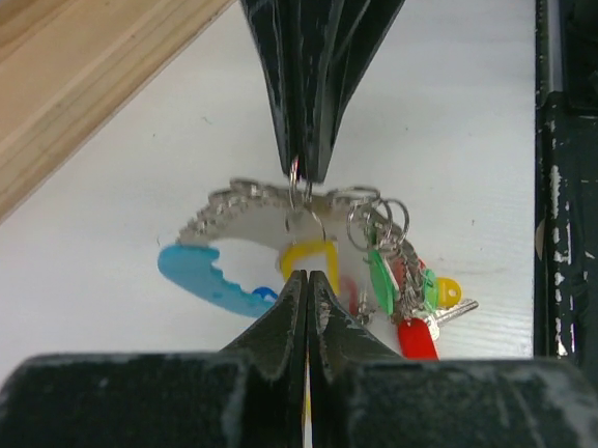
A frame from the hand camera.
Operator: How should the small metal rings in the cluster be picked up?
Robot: Gently, with a narrow pinch grip.
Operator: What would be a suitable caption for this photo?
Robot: A dark gripper reaches over a jumble of colourful trinkets on a white table.
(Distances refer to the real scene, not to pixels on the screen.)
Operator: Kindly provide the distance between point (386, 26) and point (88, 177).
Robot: 36.9 cm
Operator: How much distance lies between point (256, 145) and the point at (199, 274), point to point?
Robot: 21.4 cm
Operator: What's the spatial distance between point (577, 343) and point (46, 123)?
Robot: 48.4 cm
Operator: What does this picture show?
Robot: Black gripper fingers are above a white surface holding a loose cluster of small metal and colourful pieces, with a wooden edge at the upper left and a dark strip on the right.
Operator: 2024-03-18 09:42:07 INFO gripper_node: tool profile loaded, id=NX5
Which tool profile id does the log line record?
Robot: NX5
